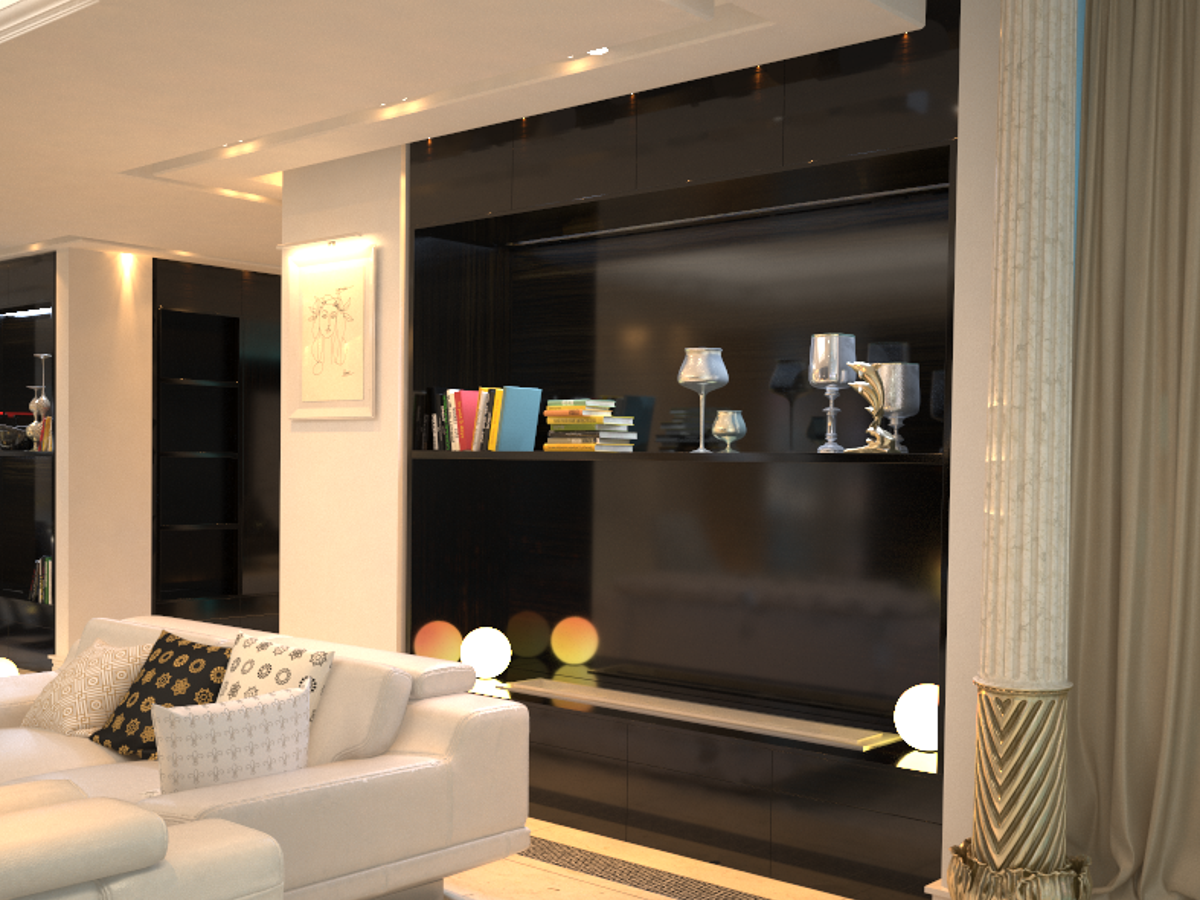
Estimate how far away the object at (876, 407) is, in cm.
432.6
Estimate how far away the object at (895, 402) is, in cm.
454.0
